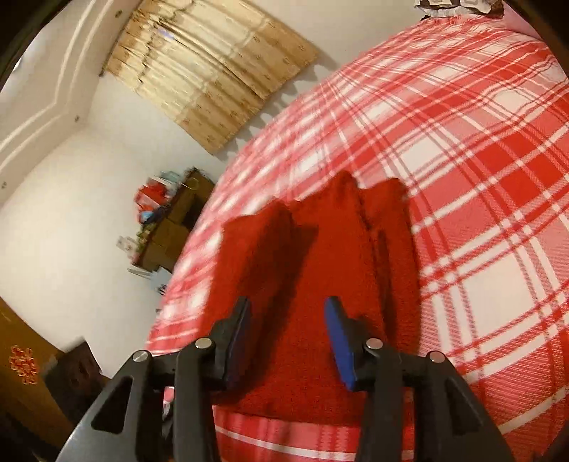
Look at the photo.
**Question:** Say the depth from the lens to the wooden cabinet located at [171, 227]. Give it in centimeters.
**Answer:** 182.3

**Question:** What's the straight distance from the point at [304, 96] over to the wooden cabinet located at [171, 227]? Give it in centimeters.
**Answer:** 158.3

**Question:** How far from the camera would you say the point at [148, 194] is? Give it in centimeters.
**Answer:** 208.3

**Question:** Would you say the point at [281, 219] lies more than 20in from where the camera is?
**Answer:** no

